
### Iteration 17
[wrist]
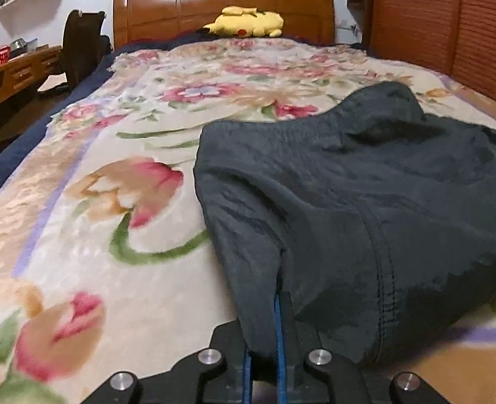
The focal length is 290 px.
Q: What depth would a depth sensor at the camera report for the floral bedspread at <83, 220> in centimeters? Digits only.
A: 26.8
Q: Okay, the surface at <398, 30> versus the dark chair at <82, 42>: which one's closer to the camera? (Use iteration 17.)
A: dark chair at <82, 42>

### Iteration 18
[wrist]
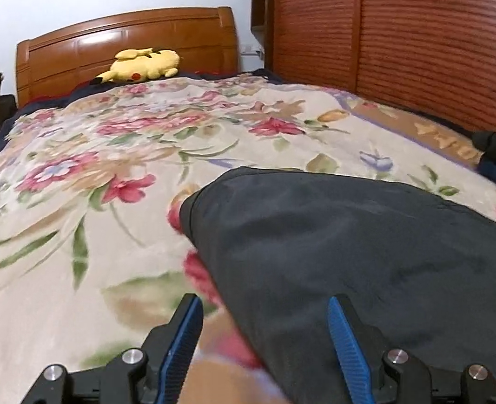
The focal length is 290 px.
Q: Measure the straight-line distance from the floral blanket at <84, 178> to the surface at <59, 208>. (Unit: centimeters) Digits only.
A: 10.5
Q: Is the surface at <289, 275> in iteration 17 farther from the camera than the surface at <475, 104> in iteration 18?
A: nope
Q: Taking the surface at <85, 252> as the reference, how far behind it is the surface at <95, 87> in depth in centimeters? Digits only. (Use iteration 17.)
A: 64.8
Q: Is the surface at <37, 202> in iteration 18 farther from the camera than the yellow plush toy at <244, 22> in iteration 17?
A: nope
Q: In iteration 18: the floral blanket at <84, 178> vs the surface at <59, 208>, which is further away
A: floral blanket at <84, 178>
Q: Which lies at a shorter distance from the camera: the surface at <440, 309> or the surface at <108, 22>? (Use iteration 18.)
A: surface at <440, 309>
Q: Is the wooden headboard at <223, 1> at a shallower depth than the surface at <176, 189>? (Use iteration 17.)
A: nope
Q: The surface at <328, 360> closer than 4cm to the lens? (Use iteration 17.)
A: nope
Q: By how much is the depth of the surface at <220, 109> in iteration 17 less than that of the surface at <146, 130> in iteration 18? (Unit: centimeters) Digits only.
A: 21.0
